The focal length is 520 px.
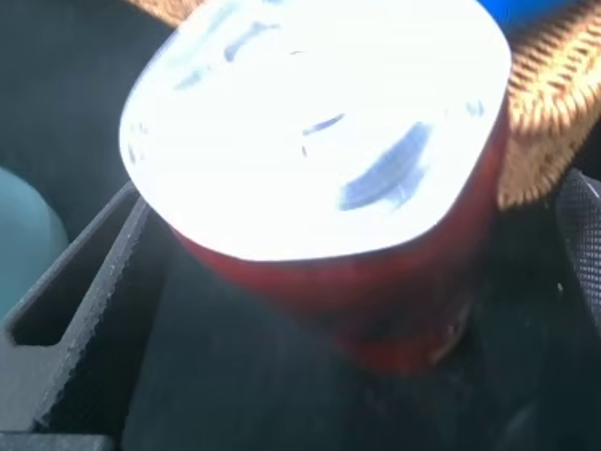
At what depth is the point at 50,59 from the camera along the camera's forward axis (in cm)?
30.0

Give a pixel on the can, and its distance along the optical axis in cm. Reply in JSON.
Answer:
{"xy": [334, 189], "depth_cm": 6.8}

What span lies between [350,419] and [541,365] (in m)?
0.072

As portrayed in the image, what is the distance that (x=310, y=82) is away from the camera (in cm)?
7.4

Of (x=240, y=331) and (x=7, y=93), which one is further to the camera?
(x=7, y=93)

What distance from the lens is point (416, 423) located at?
18.7 centimetres

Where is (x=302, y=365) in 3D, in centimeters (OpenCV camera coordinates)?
(0.1, 5.4, 20.5)

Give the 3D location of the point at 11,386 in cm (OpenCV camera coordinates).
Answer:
(-3.9, 2.2, 7.3)

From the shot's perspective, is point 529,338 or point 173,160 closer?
point 173,160

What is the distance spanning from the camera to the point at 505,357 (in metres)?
0.186

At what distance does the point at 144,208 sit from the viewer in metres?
0.106

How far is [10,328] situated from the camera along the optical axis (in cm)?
8.1

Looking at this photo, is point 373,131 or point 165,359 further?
point 165,359

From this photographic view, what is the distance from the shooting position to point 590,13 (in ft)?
0.697

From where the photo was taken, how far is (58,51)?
30.0cm

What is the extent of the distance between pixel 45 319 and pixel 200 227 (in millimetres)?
34

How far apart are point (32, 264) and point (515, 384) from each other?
0.192 metres

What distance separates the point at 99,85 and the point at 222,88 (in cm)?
23.3
